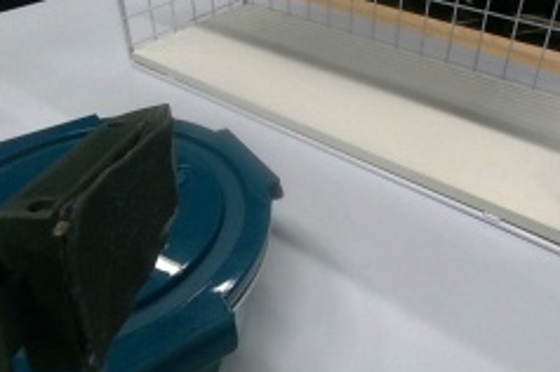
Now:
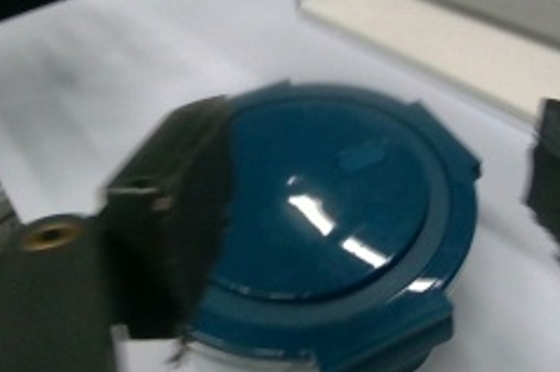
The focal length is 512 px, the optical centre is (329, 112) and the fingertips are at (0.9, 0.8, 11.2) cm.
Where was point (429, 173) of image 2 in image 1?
[227, 190]
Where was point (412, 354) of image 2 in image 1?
[203, 364]
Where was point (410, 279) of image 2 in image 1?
[199, 287]
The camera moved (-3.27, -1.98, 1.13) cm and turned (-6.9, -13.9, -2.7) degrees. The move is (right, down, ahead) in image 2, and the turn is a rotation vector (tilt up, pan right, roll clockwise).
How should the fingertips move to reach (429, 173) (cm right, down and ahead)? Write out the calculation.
Match in image 1: (227, 190)
Lens distortion: small
With the camera's turn undone = (227, 190) rotated by (6.9, 13.9, 2.7) degrees = (351, 125)
Shift in x = 351 - 429 = -78 px
Pixels from centre = 351 - 329 = 22 px
Depth = (focal length × move right - pixels from centre × move ahead) / shift = (512 × (-3.27) - 22 × 1.13) / (-78) = (-1674.24 - 24.86) / (-78) = -1699.1 / (-78) = 21.8 cm
Right of the camera = (x - centre x) × depth / focal length = (429 - 329) × 21.8 / 512 = 4.3 cm
Down from the camera = (y - centre y) × depth / focal length = (173 - 112) × 21.8 / 512 = 2.6 cm
From the fingertips = (right, down, depth) - fingertips = (4.3, 2.6, 21.8) - (0.9, 0.8, 11.2) = (3.4, 1.8, 10.6) cm
Between the fingers? no
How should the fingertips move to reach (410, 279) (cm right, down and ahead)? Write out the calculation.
Match in image 1: (199, 287)
Lens distortion: small
With the camera's turn undone = (199, 287) rotated by (6.9, 13.9, 2.7) degrees = (322, 213)
Shift in x = 322 - 410 = -88 px
Pixels from centre = 322 - 329 = -7 px
Depth = (focal length × move right - pixels from centre × move ahead) / shift = (512 × (-3.27) - (-7) × 1.13) / (-88) = (-1674.24 - (-7.91)) / (-88) = -1666.33 / (-88) = 18.9 cm
Right of the camera = (x - centre x) × depth / focal length = (410 - 329) × 18.9 / 512 = 3.0 cm
Down from the camera = (y - centre y) × depth / focal length = (279 - 112) × 18.9 / 512 = 6.2 cm
From the fingertips = (right, down, depth) - fingertips = (3.0, 6.2, 18.9) - (0.9, 0.8, 11.2) = (2.1, 5.4, 7.7) cm
Between the fingers? no
